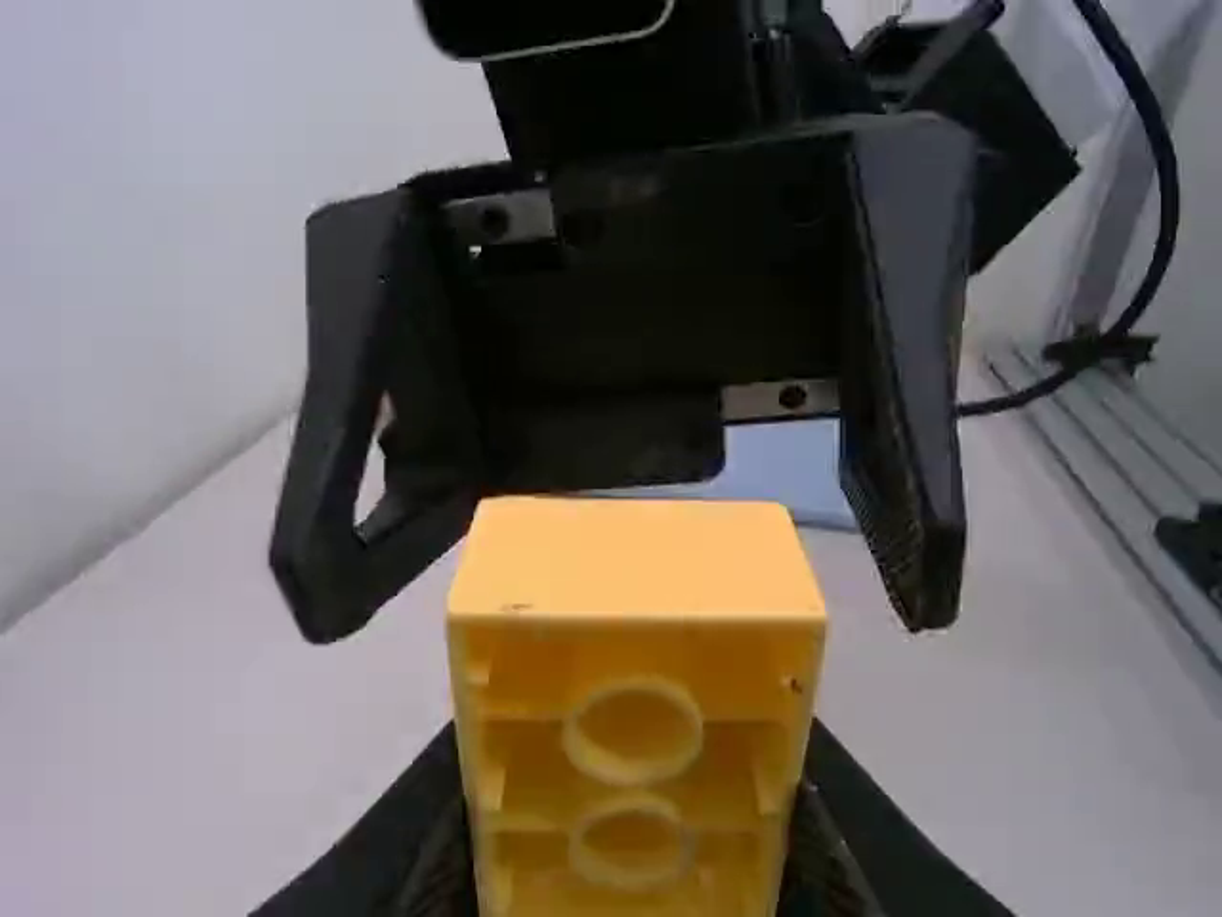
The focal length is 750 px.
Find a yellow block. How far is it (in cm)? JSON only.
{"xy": [634, 650], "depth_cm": 6.5}
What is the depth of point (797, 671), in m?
0.07
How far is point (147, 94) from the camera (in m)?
0.50
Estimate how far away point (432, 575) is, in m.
0.48
